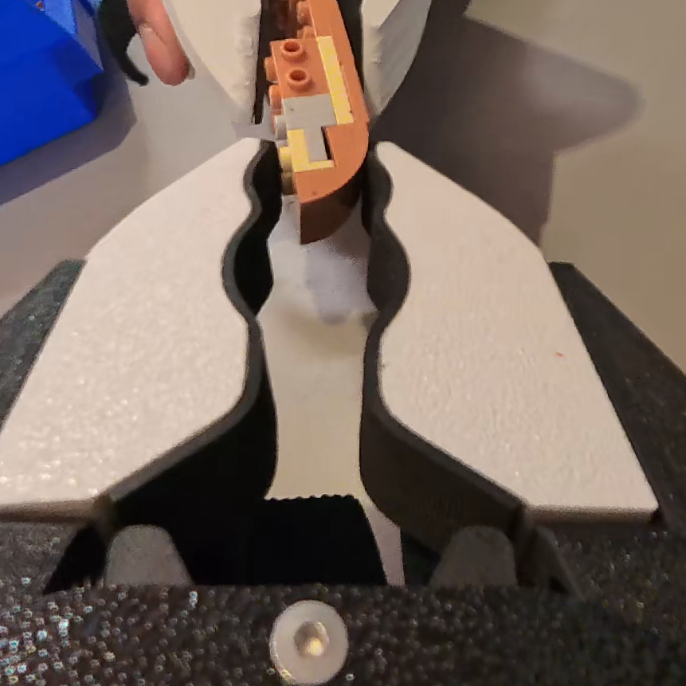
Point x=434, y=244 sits 96mm from the camera.
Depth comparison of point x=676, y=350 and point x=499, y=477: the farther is point x=676, y=350.
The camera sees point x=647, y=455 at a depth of 72mm.
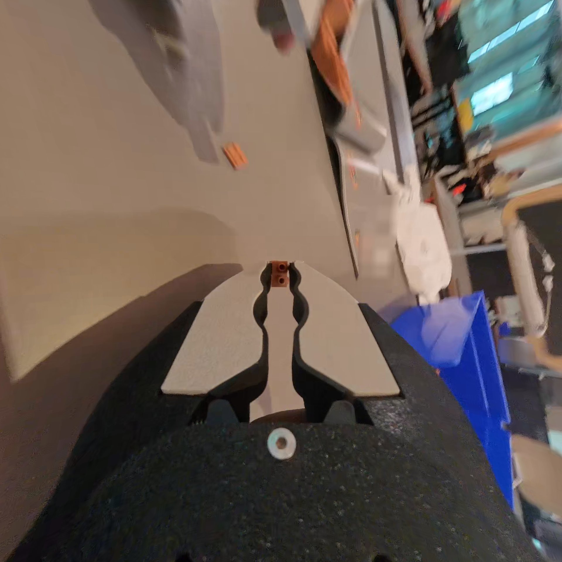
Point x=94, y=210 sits 117mm from the camera.
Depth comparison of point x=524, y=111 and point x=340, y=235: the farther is point x=524, y=111.
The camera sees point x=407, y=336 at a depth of 270mm.
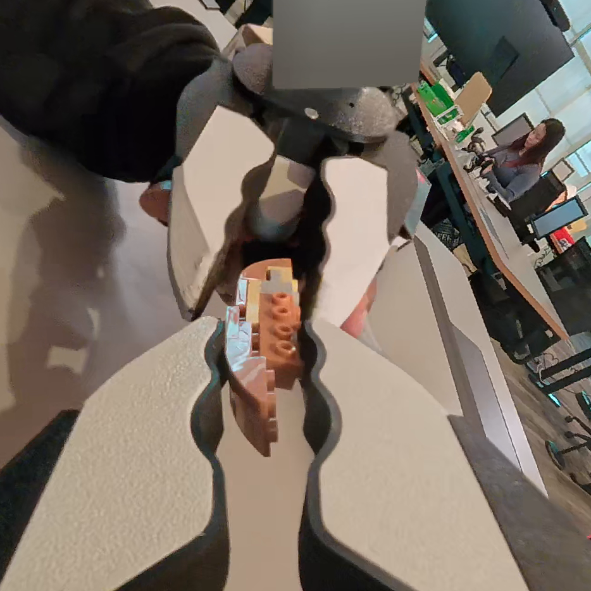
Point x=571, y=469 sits 4155mm from the camera.
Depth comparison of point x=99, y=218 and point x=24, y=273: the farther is point x=99, y=218.
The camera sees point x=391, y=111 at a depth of 237mm.
